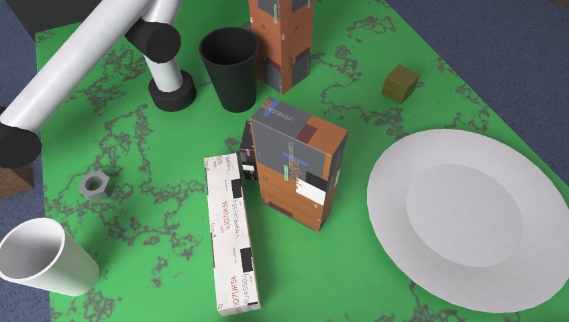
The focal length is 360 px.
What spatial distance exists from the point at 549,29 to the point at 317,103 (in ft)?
6.99

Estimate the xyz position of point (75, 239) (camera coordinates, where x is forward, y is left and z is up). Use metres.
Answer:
(0.485, 0.284, -0.106)

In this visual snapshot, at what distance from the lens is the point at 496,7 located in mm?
2152

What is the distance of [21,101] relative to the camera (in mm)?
447

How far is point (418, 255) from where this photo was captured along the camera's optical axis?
45.6 centimetres

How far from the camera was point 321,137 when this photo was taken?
341 mm

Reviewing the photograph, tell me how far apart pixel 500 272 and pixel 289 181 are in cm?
29.0

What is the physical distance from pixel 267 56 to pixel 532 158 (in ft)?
1.45

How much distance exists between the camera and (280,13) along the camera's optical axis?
49.2 centimetres

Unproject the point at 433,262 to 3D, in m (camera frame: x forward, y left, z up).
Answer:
(0.452, -0.188, -0.128)

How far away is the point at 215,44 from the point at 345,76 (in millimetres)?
238

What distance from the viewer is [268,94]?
2.057ft

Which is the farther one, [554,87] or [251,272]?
[554,87]

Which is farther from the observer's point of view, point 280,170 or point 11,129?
point 11,129

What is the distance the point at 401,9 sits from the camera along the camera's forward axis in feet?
7.07

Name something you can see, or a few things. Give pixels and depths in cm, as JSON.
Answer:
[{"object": "cup", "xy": [38, 253], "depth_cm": 41.7}, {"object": "box", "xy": [297, 161], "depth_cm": 36.9}, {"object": "nut", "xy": [94, 181], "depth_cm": 52.4}, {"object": "cube", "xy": [400, 84], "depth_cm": 58.2}]

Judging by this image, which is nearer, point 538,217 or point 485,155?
point 538,217

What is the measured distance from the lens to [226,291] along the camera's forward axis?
1.340 feet
